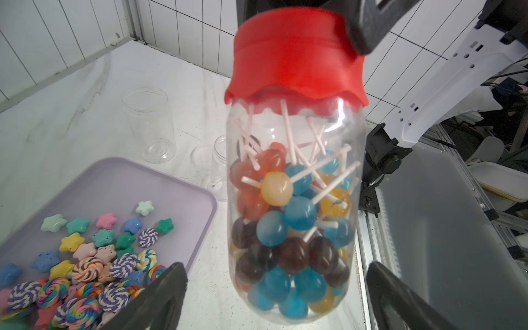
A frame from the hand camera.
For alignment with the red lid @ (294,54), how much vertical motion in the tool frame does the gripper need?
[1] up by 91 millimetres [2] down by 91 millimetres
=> [1]
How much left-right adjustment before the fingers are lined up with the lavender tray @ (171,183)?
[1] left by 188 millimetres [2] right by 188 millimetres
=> [1]
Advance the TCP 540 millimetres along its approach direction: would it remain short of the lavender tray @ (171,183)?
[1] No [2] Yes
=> [1]
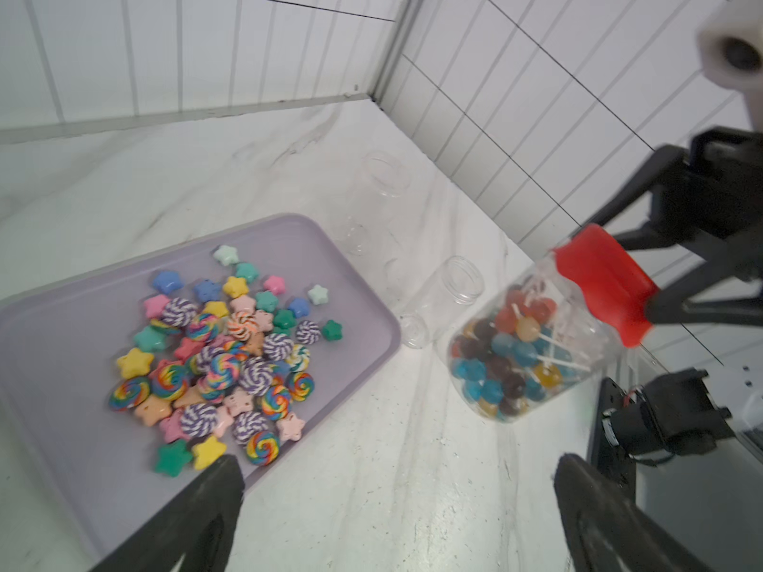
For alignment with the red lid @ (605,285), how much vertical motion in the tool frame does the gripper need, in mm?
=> up by 11 millimetres
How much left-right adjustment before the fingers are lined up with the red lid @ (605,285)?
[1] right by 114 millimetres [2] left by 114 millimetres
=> [1]
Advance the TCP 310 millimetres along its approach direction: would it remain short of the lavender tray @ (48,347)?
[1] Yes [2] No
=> [2]
